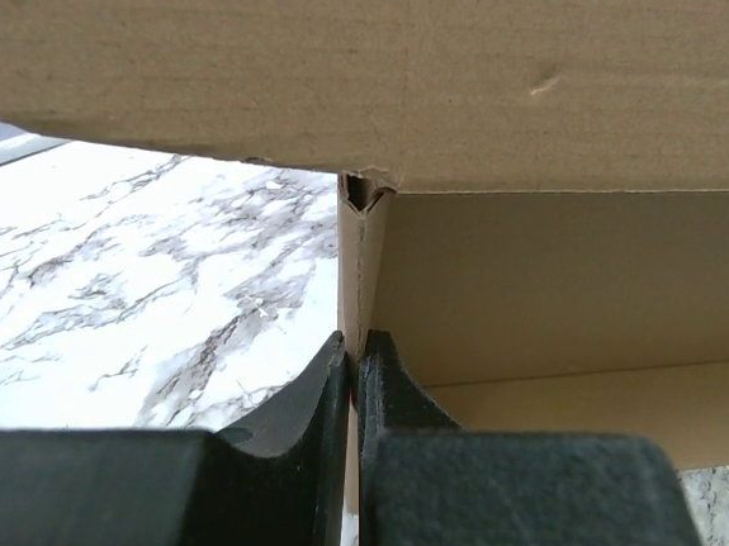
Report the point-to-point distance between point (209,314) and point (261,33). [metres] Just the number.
0.241

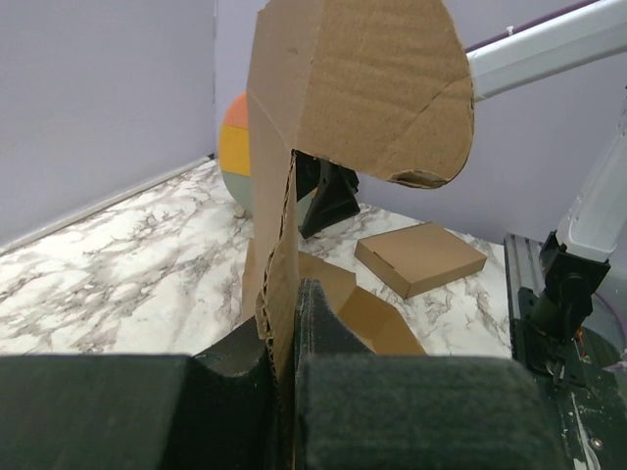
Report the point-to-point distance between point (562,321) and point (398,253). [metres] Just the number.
0.255

